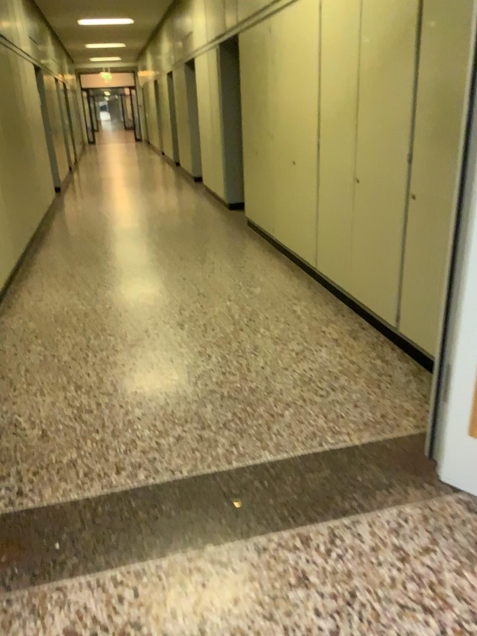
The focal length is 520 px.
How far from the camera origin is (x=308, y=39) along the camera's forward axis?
12.9ft

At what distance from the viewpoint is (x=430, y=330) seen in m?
2.86

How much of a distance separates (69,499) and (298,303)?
2.44 metres

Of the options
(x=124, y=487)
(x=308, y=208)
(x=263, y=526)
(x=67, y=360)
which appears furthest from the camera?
(x=308, y=208)

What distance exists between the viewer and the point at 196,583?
175cm

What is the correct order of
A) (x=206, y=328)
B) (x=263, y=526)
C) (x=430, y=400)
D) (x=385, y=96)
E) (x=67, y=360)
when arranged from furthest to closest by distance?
(x=206, y=328) > (x=67, y=360) > (x=385, y=96) > (x=430, y=400) > (x=263, y=526)

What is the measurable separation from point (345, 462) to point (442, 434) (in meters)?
0.43

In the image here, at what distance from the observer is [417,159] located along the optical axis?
2748mm

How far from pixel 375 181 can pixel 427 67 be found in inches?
29.9

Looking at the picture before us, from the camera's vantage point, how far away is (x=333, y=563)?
1795mm

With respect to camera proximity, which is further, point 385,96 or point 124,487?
point 385,96

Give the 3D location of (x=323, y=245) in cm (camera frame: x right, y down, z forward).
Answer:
(69, -52, 422)

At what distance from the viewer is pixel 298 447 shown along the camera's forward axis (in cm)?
242

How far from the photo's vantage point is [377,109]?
121 inches

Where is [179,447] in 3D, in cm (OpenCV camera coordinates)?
(-28, 64, 247)

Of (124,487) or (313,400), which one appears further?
(313,400)

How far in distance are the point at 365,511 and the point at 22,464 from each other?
1526 mm

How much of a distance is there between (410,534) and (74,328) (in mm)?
2801

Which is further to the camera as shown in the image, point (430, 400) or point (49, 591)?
point (430, 400)

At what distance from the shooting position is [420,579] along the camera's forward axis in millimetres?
1719

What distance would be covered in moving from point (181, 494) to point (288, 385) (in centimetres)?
101

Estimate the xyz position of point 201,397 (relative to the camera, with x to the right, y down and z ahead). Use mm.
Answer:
(-199, 475, 2883)

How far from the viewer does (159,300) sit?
4.34 meters
